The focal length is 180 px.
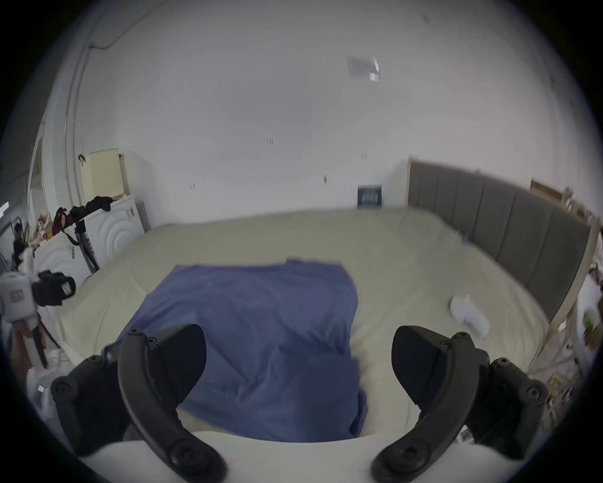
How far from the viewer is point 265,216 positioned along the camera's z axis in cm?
108.3

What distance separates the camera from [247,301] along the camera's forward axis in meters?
0.439

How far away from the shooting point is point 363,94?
85.1 centimetres

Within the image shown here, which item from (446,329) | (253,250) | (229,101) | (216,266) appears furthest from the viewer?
(229,101)

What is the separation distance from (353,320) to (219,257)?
0.537 meters

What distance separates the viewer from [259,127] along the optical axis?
97.2cm

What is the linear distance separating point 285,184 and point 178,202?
34.93 inches

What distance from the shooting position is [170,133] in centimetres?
94.9

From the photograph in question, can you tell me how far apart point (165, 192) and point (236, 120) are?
81.9cm

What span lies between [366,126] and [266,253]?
39.62 inches

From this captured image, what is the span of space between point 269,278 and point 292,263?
10.0cm

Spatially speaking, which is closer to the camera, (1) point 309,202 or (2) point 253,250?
(2) point 253,250

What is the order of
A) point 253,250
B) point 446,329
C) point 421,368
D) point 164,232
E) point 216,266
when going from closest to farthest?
point 421,368
point 446,329
point 216,266
point 253,250
point 164,232

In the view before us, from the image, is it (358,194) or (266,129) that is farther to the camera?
(358,194)

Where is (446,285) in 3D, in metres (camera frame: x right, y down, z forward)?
(0.412, 0.124, 0.388)

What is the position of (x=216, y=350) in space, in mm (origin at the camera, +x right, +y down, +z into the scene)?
(-175, 224, 298)

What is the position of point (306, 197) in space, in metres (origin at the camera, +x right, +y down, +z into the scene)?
(0.036, -0.295, 1.175)

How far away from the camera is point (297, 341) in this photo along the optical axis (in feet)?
1.055

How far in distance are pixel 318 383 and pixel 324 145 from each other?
1.164 meters

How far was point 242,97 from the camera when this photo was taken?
2.873ft

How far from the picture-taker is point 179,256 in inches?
27.06

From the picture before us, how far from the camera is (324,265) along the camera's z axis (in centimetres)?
55.8

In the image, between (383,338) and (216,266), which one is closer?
(383,338)
